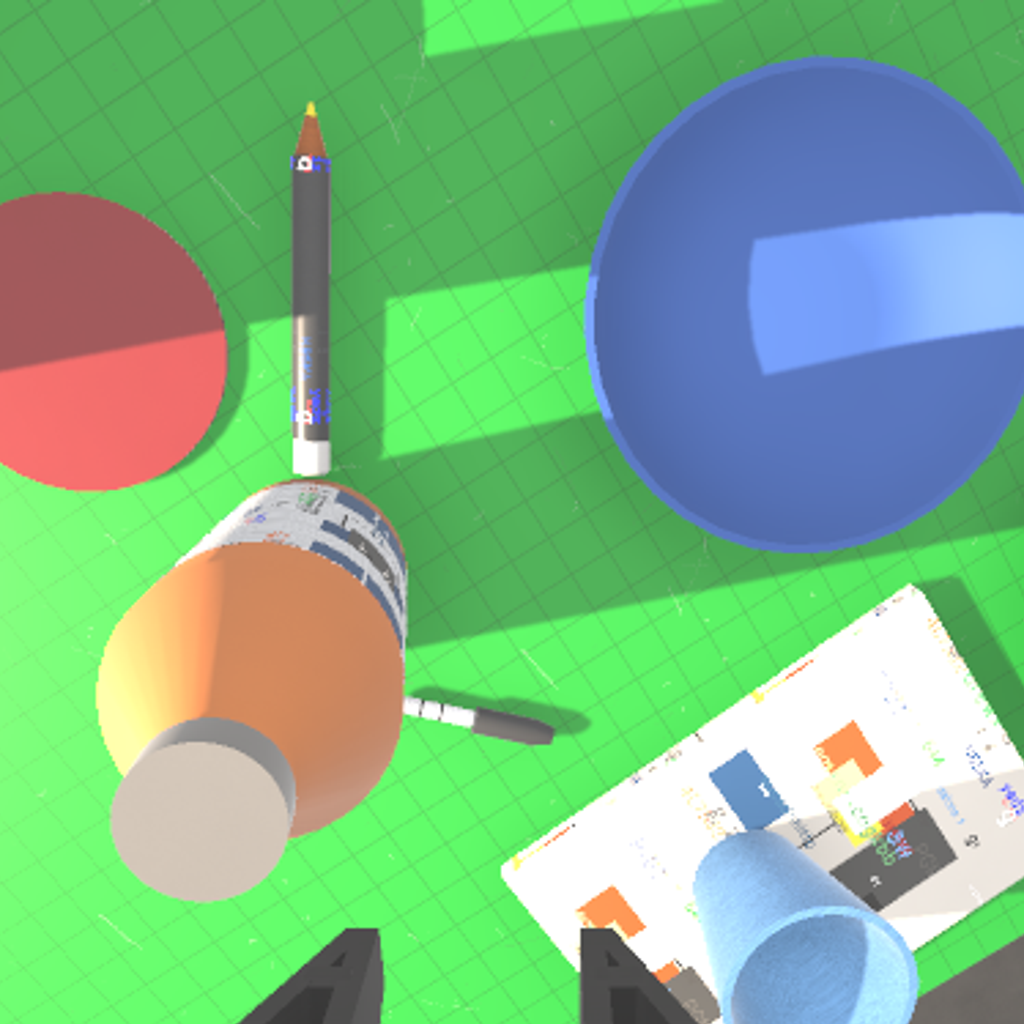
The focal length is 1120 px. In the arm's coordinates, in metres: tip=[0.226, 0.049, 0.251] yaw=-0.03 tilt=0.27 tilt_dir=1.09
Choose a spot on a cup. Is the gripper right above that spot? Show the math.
Cup: at (809, 970)
Spot straight below the gripper: (439, 571)
Offset right in the image ≈ 0.133 m
Offset up in the image ≈ -0.147 m
Image right, in the arm's axes = (cos(yaw), sin(yaw)) = (cos(-0.03), sin(-0.03)) = (1.000, -0.030)
Image up, in the arm's axes = (-sin(yaw), cos(yaw)) = (0.030, 1.000)
Move = offset right · image right + offset up · image up = 0.133 · (1.000, -0.030) + (-0.147) · (0.030, 1.000) = (0.129, -0.151) m
Goal = tip + move = (0.226, 0.049) + (0.129, -0.151) = (0.355, -0.102) m
Length of the move = √(0.129² + (-0.151)²) = 0.199 m
Lined up (within 0.02 m)? 0.199 ≥ 0.02, so no
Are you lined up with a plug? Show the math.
Plug: at (483, 721)
Spot straight below the gripper: (439, 571)
Offset right in the image ≈ 0.015 m
Offset up in the image ≈ -0.055 m
Image right, in the arm's axes = (cos(yaw), sin(yaw)) = (cos(-0.03), sin(-0.03)) = (1.000, -0.030)
Image up, in the arm's axes = (-sin(yaw), cos(yaw)) = (0.030, 1.000)
Move = offset right · image right + offset up · image up = 0.015 · (1.000, -0.030) + (-0.055) · (0.030, 1.000) = (0.013, -0.055) m
Goal = tip + move = (0.226, 0.049) + (0.013, -0.055) = (0.239, -0.006) m
Length of the move = √(0.013² + (-0.055)²) = 0.057 m
Lined up (within 0.02 m)? 0.057 ≥ 0.02, so no
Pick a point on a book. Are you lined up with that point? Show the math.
Book: at (820, 776)
Spot straight below the gripper: (439, 571)
Offset right in the image ≈ 0.146 m
Offset up in the image ≈ -0.083 m
Image right, in the arm's axes = (cos(yaw), sin(yaw)) = (cos(-0.03), sin(-0.03)) = (1.000, -0.030)
Image up, in the arm's axes = (-sin(yaw), cos(yaw)) = (0.030, 1.000)
Move = offset right · image right + offset up · image up = 0.146 · (1.000, -0.030) + (-0.083) · (0.030, 1.000) = (0.144, -0.087) m
Goal = tip + move = (0.226, 0.049) + (0.144, -0.087) = (0.370, -0.038) m
Length of the move = √(0.144² + (-0.087)²) = 0.168 m
Lined up (within 0.02 m)? 0.168 ≥ 0.02, so no
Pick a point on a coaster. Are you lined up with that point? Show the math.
Coaster: at (75, 340)
Spot straight below the gripper: (439, 571)
Offset right in the image ≈ -0.115 m
Offset up in the image ≈ 0.081 m
Image right, in the arm's axes = (cos(yaw), sin(yaw)) = (cos(-0.03), sin(-0.03)) = (1.000, -0.030)
Image up, in the arm's axes = (-sin(yaw), cos(yaw)) = (0.030, 1.000)
Move = offset right · image right + offset up · image up = -0.115 · (1.000, -0.030) + 0.081 · (0.030, 1.000) = (-0.113, 0.084) m
Goal = tip + move = (0.226, 0.049) + (-0.113, 0.084) = (0.113, 0.133) m
Length of the move = √((-0.113)² + 0.084²) = 0.141 m
Lined up (within 0.02 m)? 0.141 ≥ 0.02, so no
